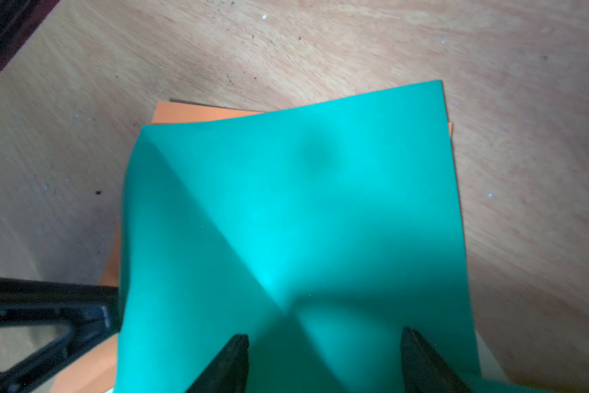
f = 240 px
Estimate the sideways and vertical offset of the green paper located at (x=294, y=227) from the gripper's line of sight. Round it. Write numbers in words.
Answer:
one centimetre left, three centimetres up
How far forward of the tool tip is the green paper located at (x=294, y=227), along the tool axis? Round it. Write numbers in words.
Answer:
four centimetres
